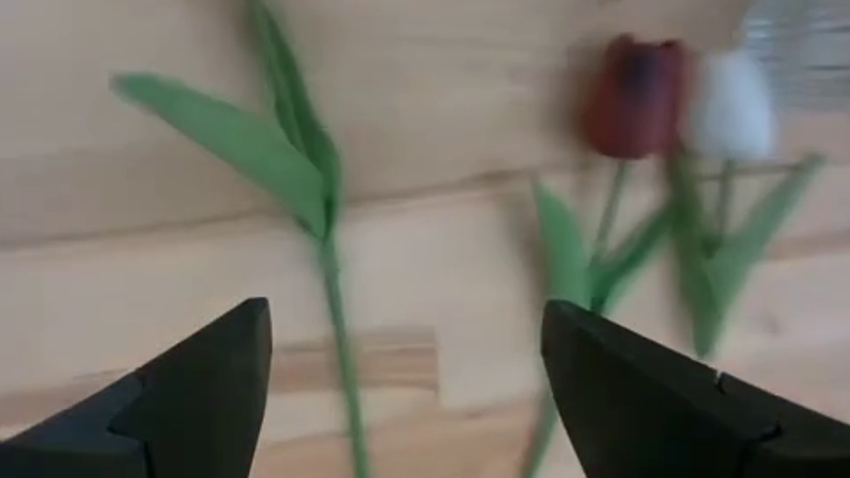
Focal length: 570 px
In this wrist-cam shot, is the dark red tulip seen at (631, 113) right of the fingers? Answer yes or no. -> yes
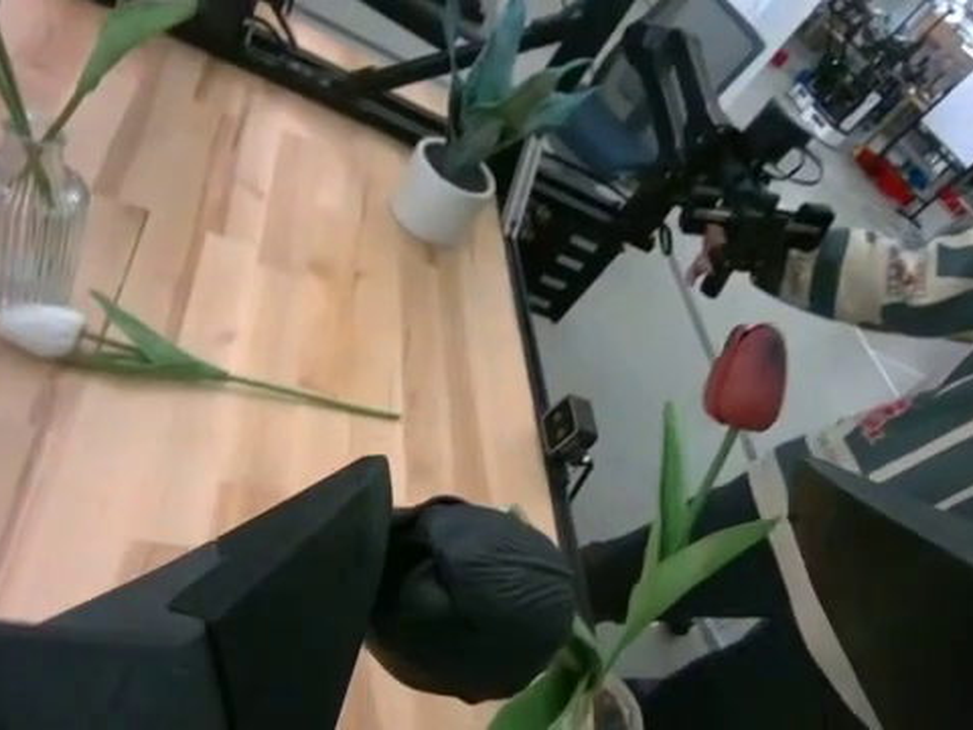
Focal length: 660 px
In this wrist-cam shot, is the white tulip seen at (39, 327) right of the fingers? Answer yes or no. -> no
